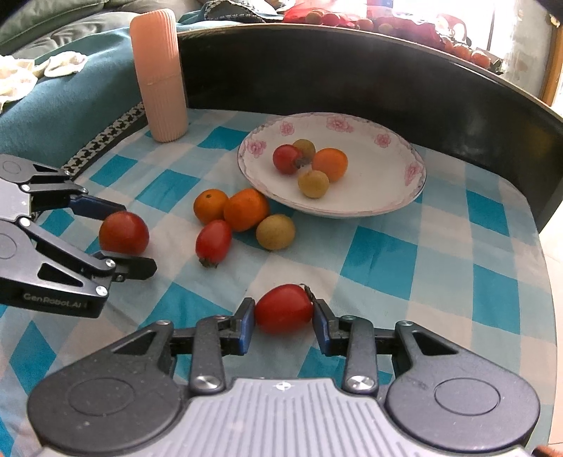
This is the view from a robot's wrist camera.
<question>I want the depth gap: how far behind point (355, 250) is point (456, 187)? Round it.</question>
<answer>5 cm</answer>
<question>From the camera, how far is point (442, 54)? Round it.</question>
<answer>18 cm</answer>
<question>What's the depth to point (193, 122)? Round it.</question>
<answer>36 cm</answer>
<question>does point (477, 342) exceed 7 cm in distance from the camera
Answer yes or no.</question>
<answer>Yes</answer>
<question>Can you tell if point (358, 376) is closer to the camera than point (283, 218)? Answer yes or no.</question>
<answer>Yes</answer>
